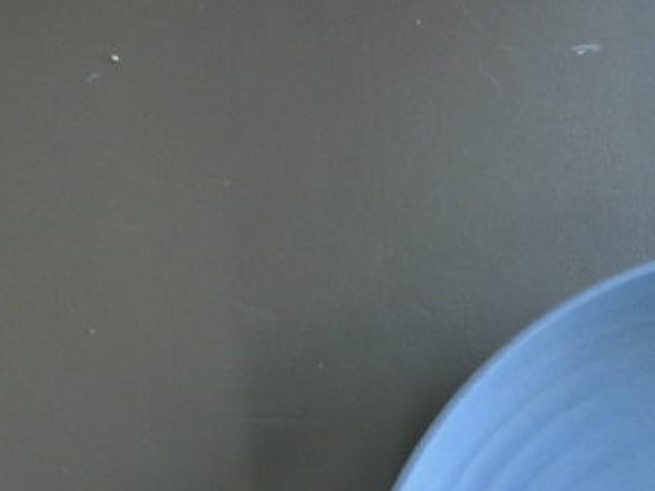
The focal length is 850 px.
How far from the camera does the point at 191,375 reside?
20.9 cm

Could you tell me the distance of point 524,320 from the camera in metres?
0.233

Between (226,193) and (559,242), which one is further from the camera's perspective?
(559,242)

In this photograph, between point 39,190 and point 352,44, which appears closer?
point 39,190

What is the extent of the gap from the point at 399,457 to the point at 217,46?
117 mm

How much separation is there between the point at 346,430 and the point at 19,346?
0.278 feet

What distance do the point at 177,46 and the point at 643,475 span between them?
167 mm

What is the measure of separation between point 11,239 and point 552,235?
0.143 meters

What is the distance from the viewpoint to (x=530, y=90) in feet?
0.796

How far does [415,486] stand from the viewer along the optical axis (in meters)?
0.191

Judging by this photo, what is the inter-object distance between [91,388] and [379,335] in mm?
75

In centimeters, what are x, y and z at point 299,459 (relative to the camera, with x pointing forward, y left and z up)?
(21.2, 0.7, -5.4)

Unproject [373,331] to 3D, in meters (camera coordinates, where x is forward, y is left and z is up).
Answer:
(0.222, -0.012, -0.023)

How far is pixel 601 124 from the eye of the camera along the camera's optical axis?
0.246 metres

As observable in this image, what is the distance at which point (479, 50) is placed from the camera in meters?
0.241

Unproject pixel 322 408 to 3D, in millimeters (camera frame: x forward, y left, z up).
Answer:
(216, 1, -42)

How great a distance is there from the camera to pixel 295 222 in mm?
221

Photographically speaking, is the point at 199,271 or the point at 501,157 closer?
the point at 199,271

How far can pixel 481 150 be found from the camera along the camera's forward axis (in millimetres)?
236

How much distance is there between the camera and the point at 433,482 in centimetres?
19.7

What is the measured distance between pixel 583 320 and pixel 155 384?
0.346ft
